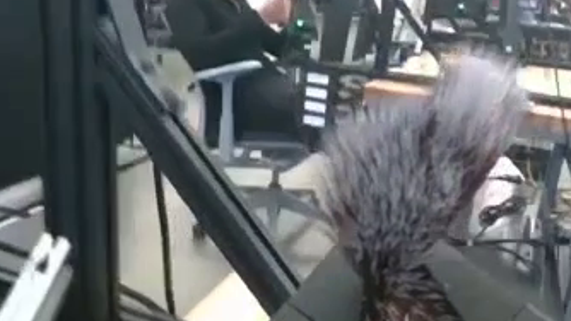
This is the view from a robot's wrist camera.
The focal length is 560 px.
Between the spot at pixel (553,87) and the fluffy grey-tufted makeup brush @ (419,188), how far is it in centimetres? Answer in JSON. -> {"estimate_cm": 170.8}
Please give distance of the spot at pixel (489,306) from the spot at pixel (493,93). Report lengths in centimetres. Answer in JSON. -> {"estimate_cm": 3.3}
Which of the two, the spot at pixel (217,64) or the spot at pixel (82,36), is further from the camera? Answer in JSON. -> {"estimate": "spot at pixel (217,64)"}
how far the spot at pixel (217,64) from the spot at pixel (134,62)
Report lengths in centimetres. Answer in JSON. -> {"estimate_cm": 139.8}
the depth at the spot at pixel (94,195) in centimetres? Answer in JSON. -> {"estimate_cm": 32.1}
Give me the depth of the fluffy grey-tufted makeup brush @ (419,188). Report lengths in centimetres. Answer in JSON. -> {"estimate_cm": 8.2}
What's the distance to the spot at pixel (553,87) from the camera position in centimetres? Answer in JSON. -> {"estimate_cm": 158.8}
